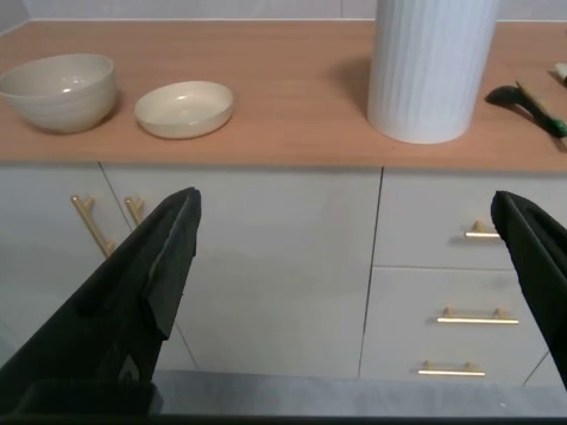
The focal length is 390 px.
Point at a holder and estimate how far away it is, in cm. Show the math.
Location: (432, 63)
Endpoints: (371, 63), (483, 73)
Apparent span = sqrt((483 - 371)^2 + (73 - 63)^2) = 112 px
Real span: about 13.2 cm
Depth = focal length * real span / apparent span = 390 * 13.2 / 112 = 46.0 cm
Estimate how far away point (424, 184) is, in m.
0.52
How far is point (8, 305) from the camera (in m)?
0.80
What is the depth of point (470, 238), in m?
0.59
